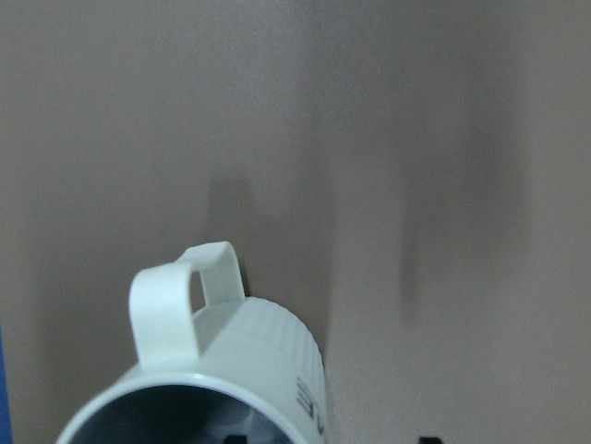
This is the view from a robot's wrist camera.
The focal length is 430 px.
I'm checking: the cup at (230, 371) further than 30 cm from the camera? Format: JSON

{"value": false}

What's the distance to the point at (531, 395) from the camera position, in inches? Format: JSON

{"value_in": 8.3}

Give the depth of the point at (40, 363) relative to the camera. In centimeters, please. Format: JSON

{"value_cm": 22.1}

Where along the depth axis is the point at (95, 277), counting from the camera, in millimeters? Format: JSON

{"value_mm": 216}

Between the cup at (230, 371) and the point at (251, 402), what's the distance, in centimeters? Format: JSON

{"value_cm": 1.2}

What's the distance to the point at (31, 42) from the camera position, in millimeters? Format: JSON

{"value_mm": 209}

